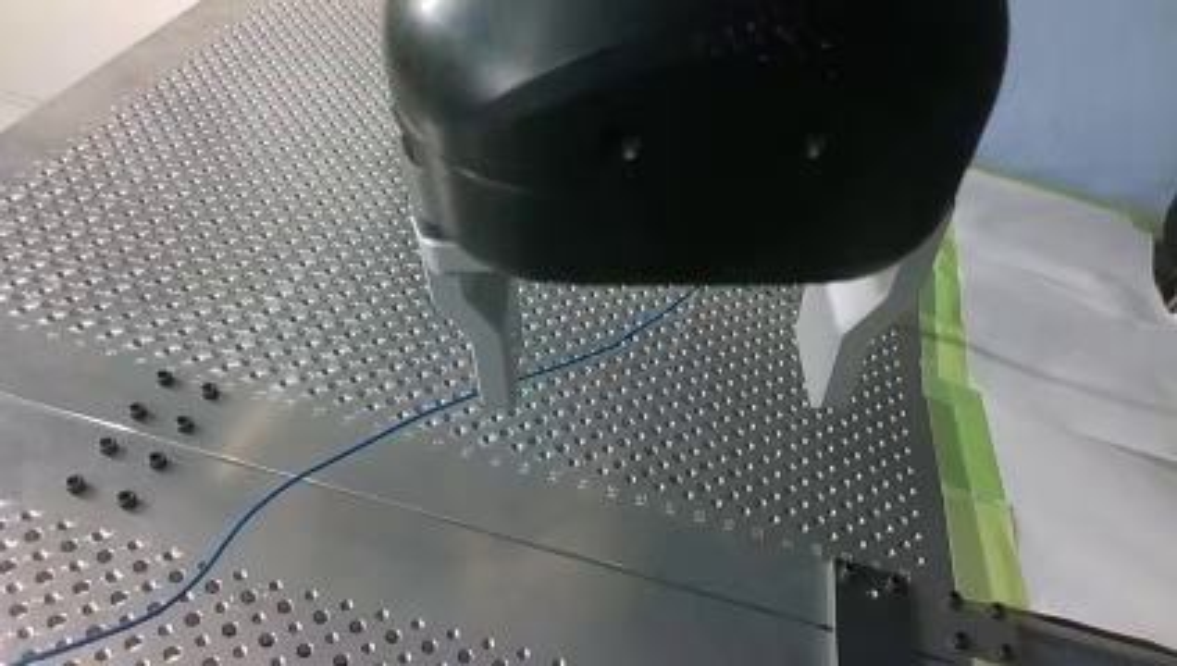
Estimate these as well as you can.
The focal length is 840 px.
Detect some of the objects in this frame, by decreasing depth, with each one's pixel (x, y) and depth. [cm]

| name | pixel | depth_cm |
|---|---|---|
| white paper sheet | [1072, 345] | 80.2 |
| green tape | [978, 514] | 60.8 |

